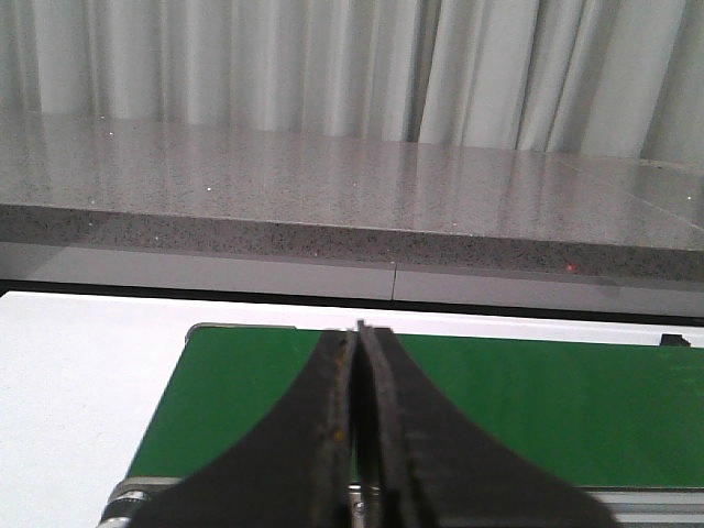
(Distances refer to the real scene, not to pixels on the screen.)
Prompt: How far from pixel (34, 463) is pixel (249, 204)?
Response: ~13.6 inches

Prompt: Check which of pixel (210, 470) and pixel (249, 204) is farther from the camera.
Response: pixel (249, 204)

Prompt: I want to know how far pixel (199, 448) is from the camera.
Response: ~11.5 inches

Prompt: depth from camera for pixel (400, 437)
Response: ~2.8 inches

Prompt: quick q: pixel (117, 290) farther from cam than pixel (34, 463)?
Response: yes

